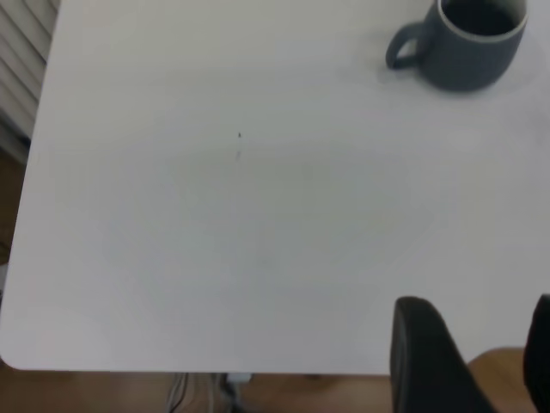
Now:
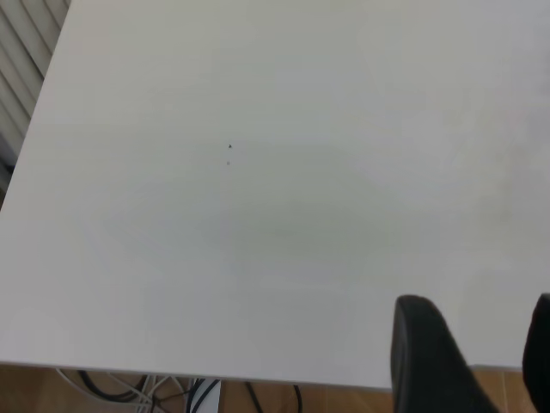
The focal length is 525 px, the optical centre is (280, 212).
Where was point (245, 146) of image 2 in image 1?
[255, 136]
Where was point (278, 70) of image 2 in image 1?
[283, 48]
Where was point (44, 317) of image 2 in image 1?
[70, 325]
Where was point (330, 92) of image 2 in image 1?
[340, 69]
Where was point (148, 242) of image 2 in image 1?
[164, 243]
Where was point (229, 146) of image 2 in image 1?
[238, 135]
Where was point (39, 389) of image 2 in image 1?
hidden
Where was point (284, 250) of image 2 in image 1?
[301, 245]
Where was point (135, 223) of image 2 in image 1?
[150, 224]
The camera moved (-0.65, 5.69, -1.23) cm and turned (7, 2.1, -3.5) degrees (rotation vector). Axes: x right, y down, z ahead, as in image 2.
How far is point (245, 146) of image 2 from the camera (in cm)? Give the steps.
In image 1: (255, 136)
Lens distortion: small
With the camera's turn undone = (255, 136) rotated by (-7, -2.1, 3.5) degrees = (239, 199)
Disparity in y = 199 - 146 = 53 px
Pixels from centre = 199 - 212 = -13 px
Depth = (focal length * move down - pixels from centre * move ahead) / disparity = (525 * 5.69 - (-13) * (-1.23)) / 53 = (2987.25 - 15.99) / 53 = 2971.26 / 53 = 56.1 cm
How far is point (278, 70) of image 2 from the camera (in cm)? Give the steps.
In image 1: (283, 48)
Lens distortion: small
With the camera's turn undone = (283, 48) rotated by (-7, -2.1, 3.5) degrees = (272, 116)
Disparity in y = 116 - 70 = 46 px
Pixels from centre = 116 - 212 = -96 px
Depth = (focal length * move down - pixels from centre * move ahead) / disparity = (525 * 5.69 - (-96) * (-1.23)) / 46 = (2987.25 - 118.08) / 46 = 2869.17 / 46 = 62.4 cm
